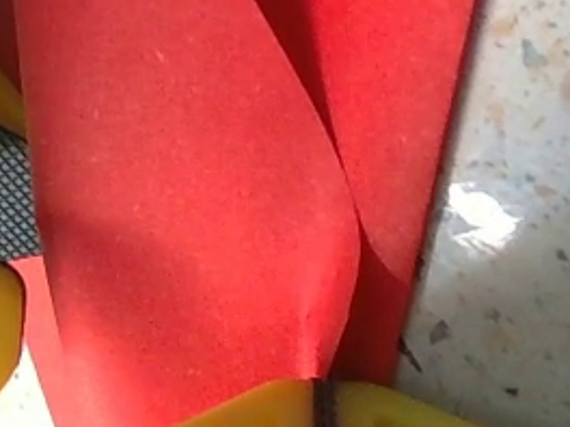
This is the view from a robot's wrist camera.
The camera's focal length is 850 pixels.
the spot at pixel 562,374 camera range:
3.1 inches.
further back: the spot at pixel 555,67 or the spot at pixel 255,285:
The spot at pixel 255,285.
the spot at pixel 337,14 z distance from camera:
3.2 inches.
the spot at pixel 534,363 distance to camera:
3.1 inches.
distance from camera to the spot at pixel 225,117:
3.7 inches.
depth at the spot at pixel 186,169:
4.0 inches.
